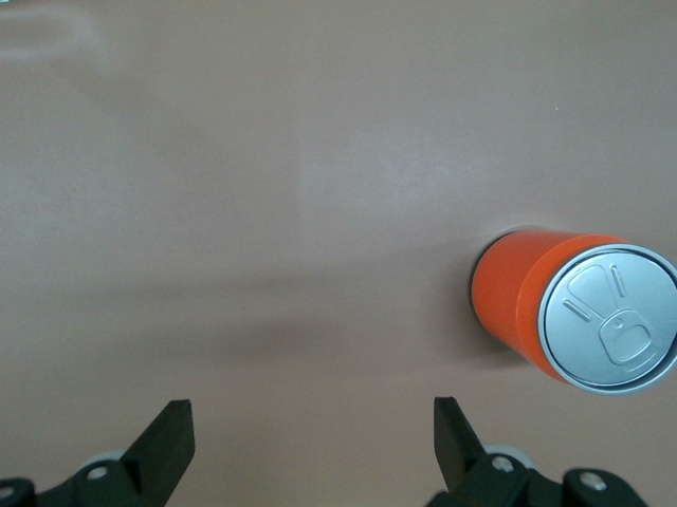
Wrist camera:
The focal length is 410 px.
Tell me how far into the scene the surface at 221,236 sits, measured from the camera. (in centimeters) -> Its depth is about 63 centimeters.
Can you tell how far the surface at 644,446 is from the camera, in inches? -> Looks like 26 inches.
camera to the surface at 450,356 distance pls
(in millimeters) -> Looks like 648 millimeters.
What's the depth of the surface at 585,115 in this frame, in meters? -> Close to 0.61 meters.
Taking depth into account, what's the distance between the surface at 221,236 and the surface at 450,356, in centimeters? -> Straight line: 40 centimeters.
